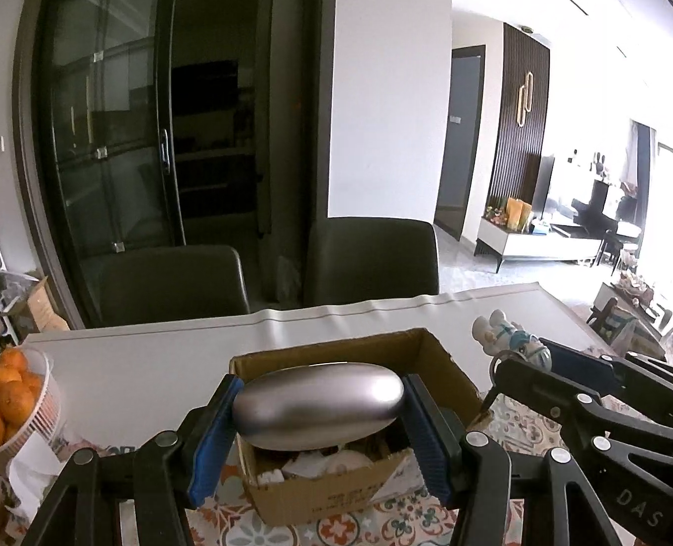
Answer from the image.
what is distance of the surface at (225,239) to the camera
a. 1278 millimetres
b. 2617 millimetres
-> b. 2617 millimetres
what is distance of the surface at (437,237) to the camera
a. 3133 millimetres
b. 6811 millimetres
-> a. 3133 millimetres
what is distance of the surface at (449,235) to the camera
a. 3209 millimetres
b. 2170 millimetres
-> a. 3209 millimetres
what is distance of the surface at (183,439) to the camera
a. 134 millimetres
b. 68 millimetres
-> b. 68 millimetres
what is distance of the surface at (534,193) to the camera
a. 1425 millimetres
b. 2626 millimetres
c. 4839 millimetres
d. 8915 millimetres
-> b. 2626 millimetres
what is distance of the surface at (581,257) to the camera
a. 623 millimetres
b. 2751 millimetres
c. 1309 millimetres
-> b. 2751 millimetres
